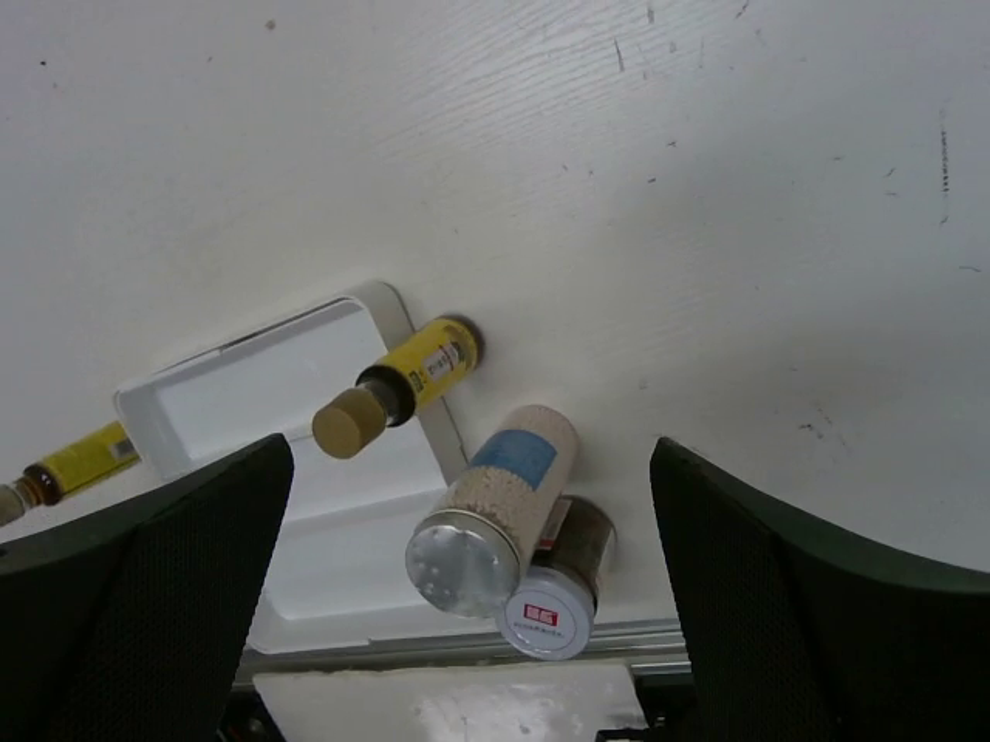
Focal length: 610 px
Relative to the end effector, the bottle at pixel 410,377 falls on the left.
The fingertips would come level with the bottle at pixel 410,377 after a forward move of 12.9 centimeters.
